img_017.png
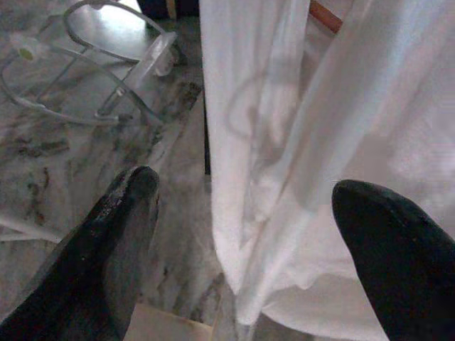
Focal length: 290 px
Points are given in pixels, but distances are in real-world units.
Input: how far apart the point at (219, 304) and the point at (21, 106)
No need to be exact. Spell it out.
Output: One hundred one centimetres
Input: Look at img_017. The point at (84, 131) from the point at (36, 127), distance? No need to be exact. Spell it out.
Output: Eighteen centimetres
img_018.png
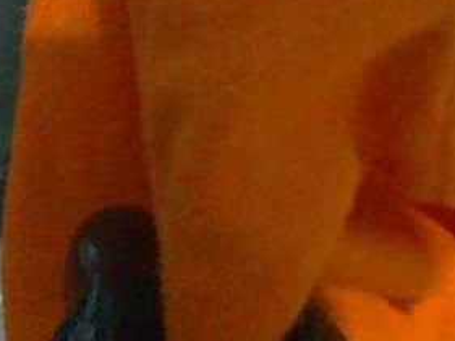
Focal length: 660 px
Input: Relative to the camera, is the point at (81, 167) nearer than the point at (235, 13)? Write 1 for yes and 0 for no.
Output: 0
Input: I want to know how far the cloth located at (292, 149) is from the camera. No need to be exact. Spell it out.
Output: Six centimetres
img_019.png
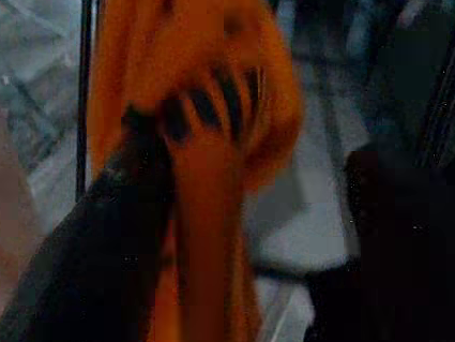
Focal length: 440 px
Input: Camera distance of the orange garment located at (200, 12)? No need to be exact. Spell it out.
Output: Eight centimetres
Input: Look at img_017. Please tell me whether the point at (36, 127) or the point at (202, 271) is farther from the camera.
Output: The point at (36, 127)
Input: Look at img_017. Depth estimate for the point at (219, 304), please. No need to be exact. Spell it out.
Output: Sixty-seven centimetres
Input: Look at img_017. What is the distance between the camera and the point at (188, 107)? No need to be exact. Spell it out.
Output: One hundred seven centimetres
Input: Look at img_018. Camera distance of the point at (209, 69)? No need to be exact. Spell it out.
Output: Six centimetres
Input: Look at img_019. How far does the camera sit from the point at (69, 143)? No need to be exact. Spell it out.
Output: One hundred two centimetres
